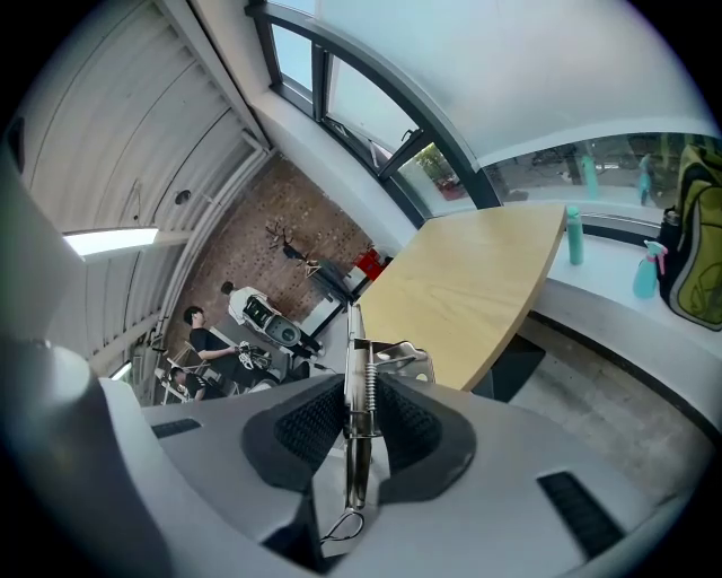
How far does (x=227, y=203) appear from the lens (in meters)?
2.08

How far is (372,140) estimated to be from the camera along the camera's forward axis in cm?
125.8

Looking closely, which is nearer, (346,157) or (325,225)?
(346,157)

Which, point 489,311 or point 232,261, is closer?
point 489,311

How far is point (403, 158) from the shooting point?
1.09 metres

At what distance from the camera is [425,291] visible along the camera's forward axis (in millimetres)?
480

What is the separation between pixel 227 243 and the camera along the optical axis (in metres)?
2.34

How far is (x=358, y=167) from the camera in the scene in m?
1.47

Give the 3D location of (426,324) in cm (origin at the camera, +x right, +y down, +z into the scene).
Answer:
(15.5, 8.4, 39.7)

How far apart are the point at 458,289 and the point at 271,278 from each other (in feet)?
9.52

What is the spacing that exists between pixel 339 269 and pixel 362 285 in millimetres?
523

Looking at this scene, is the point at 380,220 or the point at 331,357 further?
the point at 331,357

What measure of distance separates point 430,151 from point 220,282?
11.270ft

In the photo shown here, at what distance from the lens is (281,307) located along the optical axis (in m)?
2.84

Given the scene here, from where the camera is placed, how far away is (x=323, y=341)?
267.4cm

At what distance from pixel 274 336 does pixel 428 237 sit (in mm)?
2109

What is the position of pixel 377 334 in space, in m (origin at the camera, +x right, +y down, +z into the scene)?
(0.045, 0.141, 0.526)

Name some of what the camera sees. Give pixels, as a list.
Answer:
- utensil (358, 362)
